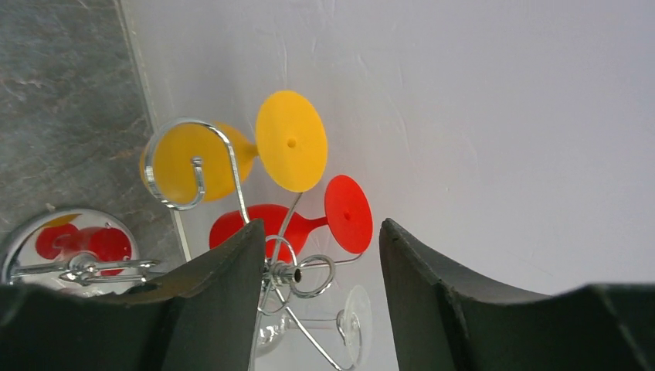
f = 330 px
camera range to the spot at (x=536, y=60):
29.9 cm
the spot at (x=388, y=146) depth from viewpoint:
38.2 cm
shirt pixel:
No shirt in view
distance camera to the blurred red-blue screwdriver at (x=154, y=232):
Can't see any blurred red-blue screwdriver
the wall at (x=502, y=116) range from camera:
32.0 cm
